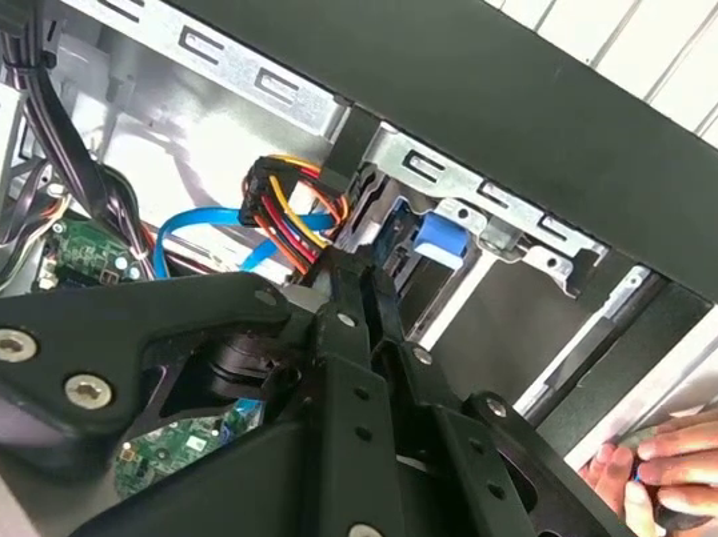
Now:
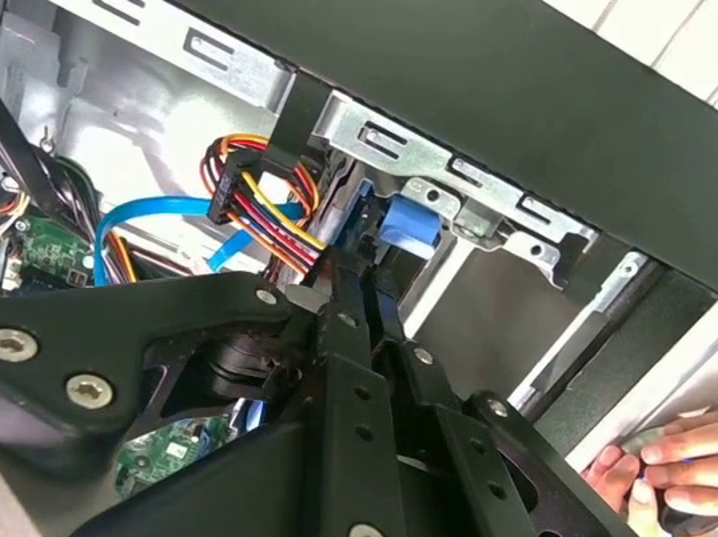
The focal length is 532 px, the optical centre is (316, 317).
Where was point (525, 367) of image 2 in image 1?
[536, 367]
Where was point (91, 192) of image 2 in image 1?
[133, 199]
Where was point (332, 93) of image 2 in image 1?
[381, 125]
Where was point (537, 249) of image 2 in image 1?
[552, 262]
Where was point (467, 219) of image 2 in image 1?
[491, 234]
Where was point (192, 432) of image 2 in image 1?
[212, 426]
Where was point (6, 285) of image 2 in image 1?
[43, 284]
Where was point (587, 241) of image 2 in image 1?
[598, 256]
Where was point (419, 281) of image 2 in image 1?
[446, 289]
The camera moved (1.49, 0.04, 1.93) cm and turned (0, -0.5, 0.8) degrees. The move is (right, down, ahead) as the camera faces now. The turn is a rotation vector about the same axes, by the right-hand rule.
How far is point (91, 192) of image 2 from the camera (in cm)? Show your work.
In image 1: (133, 199)
Lens distortion: small
Corrected for the turn = (133, 199) rotated by (0, 0.5, -0.8) degrees = (137, 202)
Shift in x = 137 - 91 = 46 px
Pixels from centre = 137 - 316 = -179 px
Depth = (focal length × move right - pixels from centre × move ahead) / shift = (532 × 1.49 - (-179) × 1.93) / 46 = (792.68 - (-345.47)) / 46 = 1138.15 / 46 = 24.7 cm
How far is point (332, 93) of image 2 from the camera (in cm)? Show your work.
In image 1: (381, 125)
Lens distortion: small
Corrected for the turn = (381, 125) rotated by (0, 0.5, -0.8) degrees = (383, 124)
Shift in x = 383 - 332 = 51 px
Pixels from centre = 383 - 316 = 67 px
Depth = (focal length × move right - pixels from centre × move ahead) / shift = (532 × 1.49 - 67 × 1.93) / 51 = (792.68 - 129.31) / 51 = 663.37 / 51 = 13.0 cm
